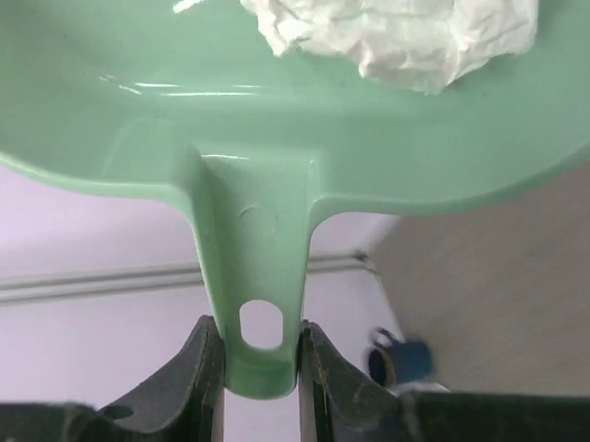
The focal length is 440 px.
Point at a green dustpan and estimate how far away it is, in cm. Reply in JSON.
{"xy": [106, 97], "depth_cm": 10.4}
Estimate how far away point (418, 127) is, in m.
0.098
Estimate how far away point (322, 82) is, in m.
0.101
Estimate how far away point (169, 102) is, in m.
0.106
